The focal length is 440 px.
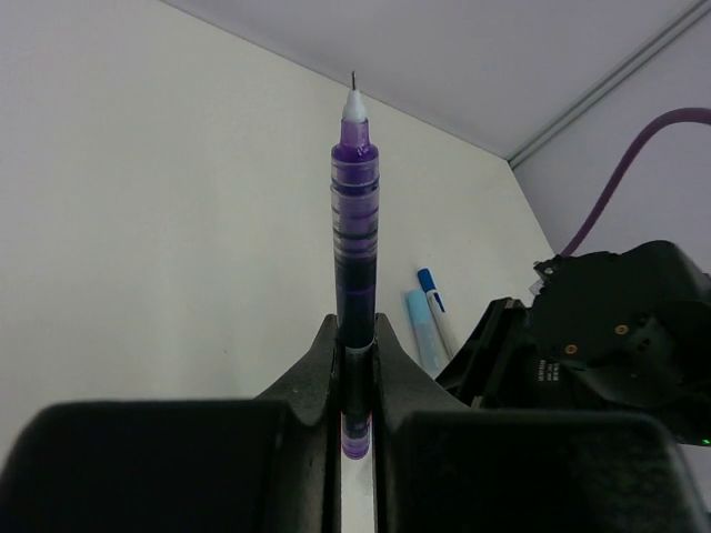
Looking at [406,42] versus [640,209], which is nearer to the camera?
[406,42]

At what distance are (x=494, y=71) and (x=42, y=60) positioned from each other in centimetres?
71.0

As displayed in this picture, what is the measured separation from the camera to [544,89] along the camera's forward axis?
2.895 ft

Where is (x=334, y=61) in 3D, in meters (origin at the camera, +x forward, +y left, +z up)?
(0.720, 0.045, 0.344)

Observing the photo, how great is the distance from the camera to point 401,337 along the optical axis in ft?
1.61

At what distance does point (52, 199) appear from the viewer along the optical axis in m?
0.34

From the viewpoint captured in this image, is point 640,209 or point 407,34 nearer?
point 407,34

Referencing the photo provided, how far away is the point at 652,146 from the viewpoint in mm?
820

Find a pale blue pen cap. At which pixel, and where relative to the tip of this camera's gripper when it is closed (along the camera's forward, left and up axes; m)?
(420,322), offset (0.355, -0.069, -0.044)

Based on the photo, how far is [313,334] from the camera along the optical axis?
422mm

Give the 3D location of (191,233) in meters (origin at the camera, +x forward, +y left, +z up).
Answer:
(0.397, 0.156, 0.032)

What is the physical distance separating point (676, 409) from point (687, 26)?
0.91m

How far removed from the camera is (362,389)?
4.64 inches

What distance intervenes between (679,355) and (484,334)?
5.42 inches

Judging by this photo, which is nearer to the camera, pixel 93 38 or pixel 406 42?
pixel 93 38

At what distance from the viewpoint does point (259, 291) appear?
1.344 ft

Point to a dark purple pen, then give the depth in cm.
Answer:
(356, 222), 9.1 cm

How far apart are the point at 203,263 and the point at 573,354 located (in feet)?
1.02

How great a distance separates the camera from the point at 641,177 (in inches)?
32.68
